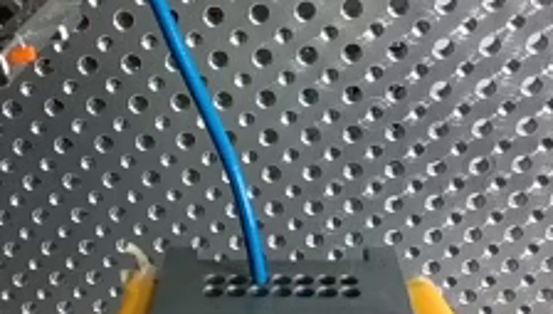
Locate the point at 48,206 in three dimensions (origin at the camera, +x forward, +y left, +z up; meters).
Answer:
(0.377, 0.116, -0.025)

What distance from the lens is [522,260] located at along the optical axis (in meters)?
0.383

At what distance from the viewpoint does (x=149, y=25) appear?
1.087 ft

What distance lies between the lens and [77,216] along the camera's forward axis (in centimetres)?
38.3

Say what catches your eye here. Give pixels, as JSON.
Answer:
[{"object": "blue cable", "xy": [196, 85]}, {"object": "grey connector block", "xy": [277, 302]}]

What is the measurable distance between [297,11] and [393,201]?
0.359 feet

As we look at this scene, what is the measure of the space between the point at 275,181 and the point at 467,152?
9.4cm

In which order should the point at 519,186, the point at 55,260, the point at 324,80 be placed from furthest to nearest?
the point at 55,260, the point at 519,186, the point at 324,80

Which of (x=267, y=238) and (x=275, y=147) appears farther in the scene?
(x=267, y=238)

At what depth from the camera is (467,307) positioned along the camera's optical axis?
399 millimetres

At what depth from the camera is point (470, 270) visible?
389 mm

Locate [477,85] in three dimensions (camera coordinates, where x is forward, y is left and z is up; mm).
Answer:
(340, -91, 32)

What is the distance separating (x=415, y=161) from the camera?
14.12 inches

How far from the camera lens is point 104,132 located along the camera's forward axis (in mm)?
357

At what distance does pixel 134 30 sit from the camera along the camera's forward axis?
13.09 inches

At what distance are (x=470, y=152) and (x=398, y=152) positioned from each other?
0.111 feet

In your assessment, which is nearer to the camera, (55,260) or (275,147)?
(275,147)

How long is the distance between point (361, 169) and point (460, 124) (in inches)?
2.02
